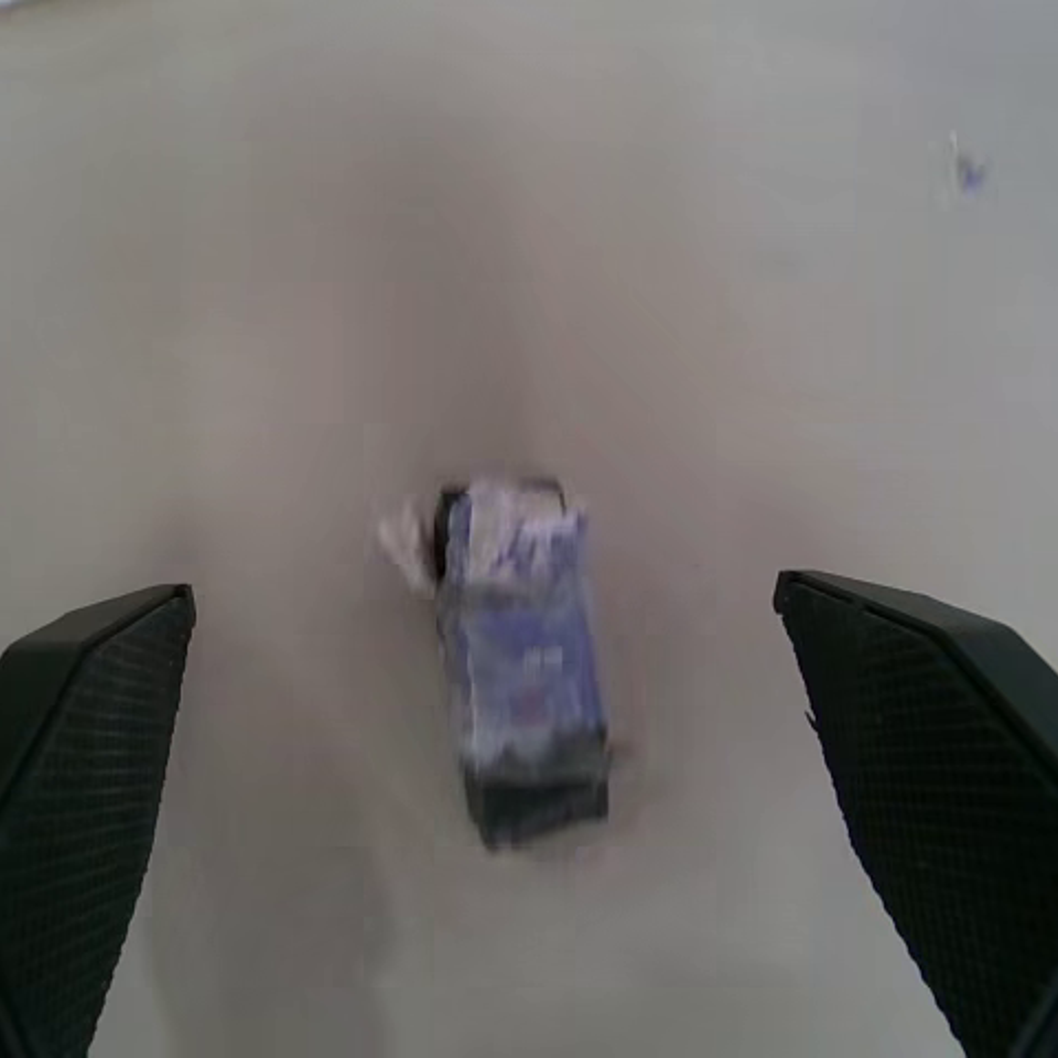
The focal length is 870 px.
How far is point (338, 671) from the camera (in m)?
0.114
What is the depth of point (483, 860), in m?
0.108
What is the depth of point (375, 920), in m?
0.105
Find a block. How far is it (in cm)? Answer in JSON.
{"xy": [516, 660], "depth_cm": 10.5}
